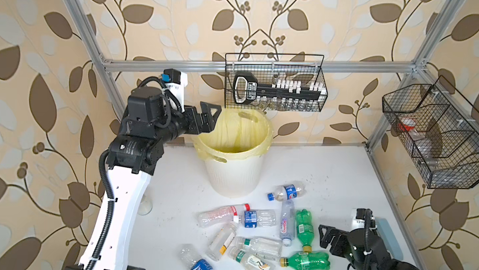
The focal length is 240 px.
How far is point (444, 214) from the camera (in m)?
0.832
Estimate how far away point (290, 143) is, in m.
1.233
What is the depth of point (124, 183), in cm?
42.8
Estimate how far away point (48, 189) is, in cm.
70.8
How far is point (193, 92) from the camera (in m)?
1.032
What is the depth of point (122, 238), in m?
0.425
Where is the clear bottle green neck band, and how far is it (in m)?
(268, 249), 0.877 m
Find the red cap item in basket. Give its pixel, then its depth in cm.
(407, 124), 81.7 cm
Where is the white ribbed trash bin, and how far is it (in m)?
(241, 178), 0.924 m
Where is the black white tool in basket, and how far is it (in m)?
(247, 90), 0.853 m
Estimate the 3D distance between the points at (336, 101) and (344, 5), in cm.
36.7
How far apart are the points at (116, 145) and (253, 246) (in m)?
0.611
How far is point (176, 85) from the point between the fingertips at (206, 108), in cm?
11.6
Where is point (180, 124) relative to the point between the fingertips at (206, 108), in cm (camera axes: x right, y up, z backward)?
-4.4, -6.0, 10.2
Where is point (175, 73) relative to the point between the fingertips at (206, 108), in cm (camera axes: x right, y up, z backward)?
-5.2, 4.6, 11.7
